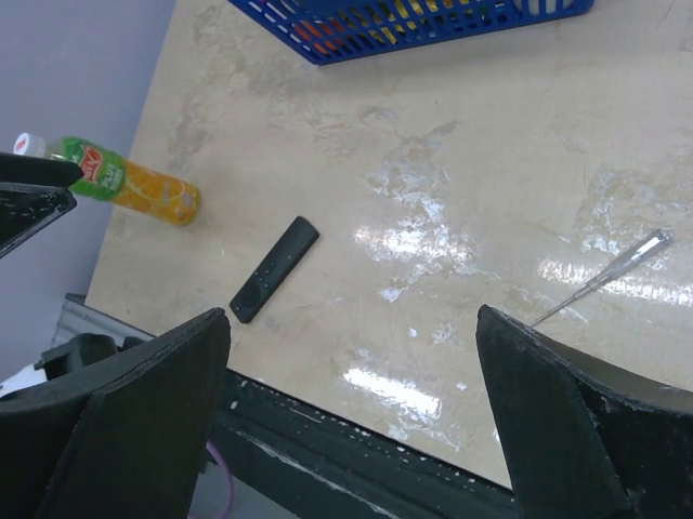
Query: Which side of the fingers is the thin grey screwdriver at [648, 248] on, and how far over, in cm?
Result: 24.6 cm to the right
